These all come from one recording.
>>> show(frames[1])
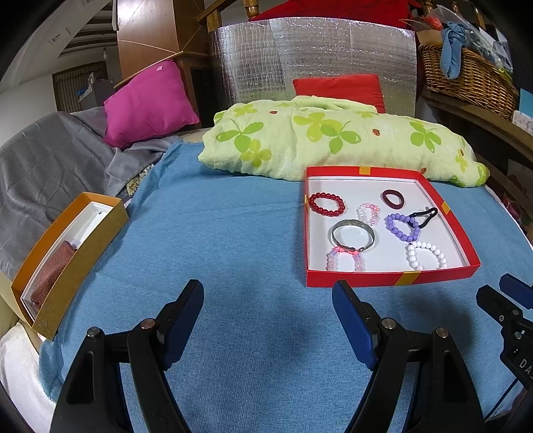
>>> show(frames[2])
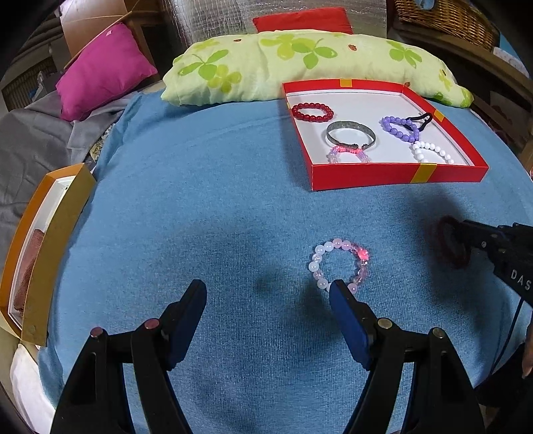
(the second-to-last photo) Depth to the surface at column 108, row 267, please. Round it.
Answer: 30 cm
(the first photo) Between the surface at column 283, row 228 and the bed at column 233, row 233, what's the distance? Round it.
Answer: 8 cm
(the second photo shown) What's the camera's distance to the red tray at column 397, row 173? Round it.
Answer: 16 cm
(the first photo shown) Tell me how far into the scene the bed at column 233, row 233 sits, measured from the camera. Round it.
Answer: 32 cm
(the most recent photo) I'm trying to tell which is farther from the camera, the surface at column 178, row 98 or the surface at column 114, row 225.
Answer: the surface at column 178, row 98
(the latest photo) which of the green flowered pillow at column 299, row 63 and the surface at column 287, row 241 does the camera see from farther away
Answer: the green flowered pillow at column 299, row 63
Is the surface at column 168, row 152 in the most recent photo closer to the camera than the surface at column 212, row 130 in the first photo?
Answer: yes
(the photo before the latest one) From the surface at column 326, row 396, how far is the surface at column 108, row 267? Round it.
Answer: 40 cm
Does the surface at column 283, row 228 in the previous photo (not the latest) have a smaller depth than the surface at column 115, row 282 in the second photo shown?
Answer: no
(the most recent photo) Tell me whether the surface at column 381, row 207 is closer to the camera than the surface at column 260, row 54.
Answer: yes
